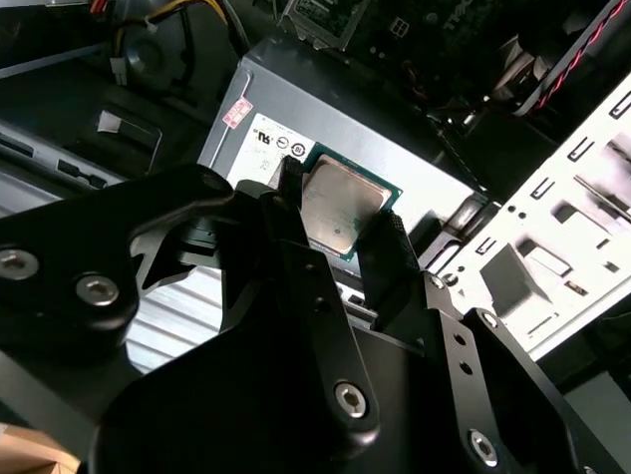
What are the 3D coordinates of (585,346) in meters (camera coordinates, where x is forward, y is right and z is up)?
(1.649, 1.140, -0.463)

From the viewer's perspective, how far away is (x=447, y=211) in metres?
0.21

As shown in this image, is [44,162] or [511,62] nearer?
[44,162]

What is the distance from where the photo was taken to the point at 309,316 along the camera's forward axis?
7.6cm

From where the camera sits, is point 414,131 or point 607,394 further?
point 607,394

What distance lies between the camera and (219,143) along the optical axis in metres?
0.19

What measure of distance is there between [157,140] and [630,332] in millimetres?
2027

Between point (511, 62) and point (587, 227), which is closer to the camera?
point (511, 62)

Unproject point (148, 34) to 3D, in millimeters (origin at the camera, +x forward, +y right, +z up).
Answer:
(300, -129, 156)

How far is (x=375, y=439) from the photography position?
0.06m

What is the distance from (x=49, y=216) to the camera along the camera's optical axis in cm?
7.3

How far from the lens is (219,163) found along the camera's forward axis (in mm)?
195

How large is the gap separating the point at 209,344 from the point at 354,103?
176 millimetres

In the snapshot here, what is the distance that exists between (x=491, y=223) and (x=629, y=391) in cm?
145.6

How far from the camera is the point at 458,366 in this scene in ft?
0.28

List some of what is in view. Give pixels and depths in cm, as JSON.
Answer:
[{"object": "cpu", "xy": [344, 197], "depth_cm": 14.5}]

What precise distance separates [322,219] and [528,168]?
112 mm

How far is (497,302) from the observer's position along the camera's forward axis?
27.5 cm
